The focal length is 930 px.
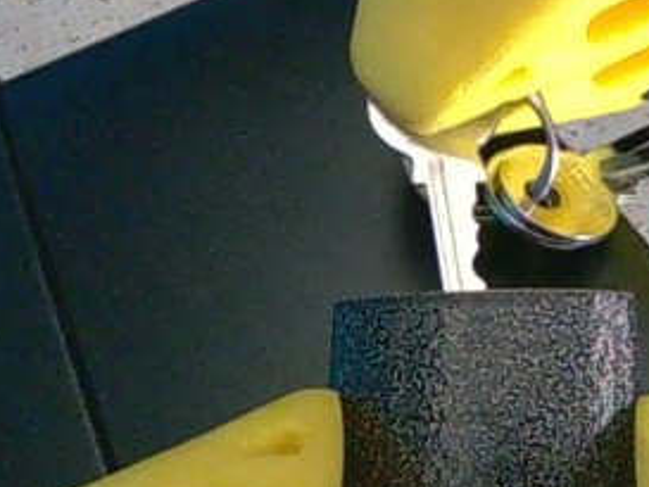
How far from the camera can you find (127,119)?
139 millimetres

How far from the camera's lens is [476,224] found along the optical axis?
11.4 cm

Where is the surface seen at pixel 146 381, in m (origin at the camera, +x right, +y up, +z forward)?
(-0.021, -0.016, 0.119)

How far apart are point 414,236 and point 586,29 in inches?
1.40

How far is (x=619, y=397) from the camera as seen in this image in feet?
0.282

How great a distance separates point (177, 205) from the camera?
0.425 feet

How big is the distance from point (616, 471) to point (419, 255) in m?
0.043

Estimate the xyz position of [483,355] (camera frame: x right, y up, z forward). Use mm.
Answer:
(15, -10, 88)

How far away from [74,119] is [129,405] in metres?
0.046

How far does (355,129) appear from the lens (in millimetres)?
129

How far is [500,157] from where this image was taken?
0.114 m

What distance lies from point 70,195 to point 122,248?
0.041 feet

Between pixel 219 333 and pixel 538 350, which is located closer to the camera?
pixel 538 350

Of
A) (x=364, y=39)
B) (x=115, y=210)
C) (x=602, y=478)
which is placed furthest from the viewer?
(x=115, y=210)

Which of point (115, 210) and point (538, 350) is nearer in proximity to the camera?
point (538, 350)

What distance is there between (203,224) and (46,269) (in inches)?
0.82

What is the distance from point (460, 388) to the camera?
0.288 feet

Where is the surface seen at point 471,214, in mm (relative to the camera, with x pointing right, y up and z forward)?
(18, 3, 114)

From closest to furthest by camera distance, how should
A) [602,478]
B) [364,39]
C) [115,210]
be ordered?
[602,478]
[364,39]
[115,210]

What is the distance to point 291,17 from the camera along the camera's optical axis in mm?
141

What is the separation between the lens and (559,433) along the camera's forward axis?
8.5 cm
